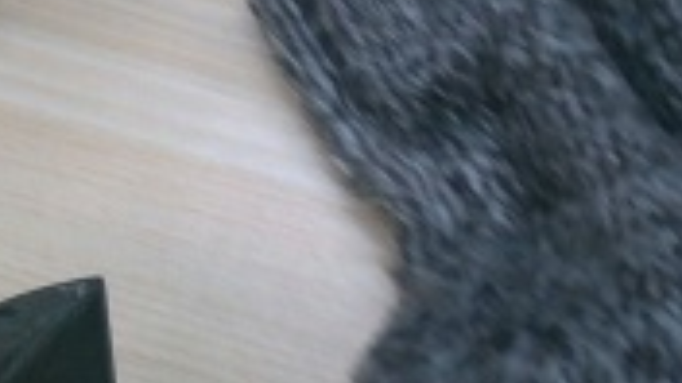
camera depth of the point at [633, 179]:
12 centimetres.
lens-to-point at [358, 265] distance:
15 centimetres.
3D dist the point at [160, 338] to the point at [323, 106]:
5 centimetres.
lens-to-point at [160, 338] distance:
15 centimetres.
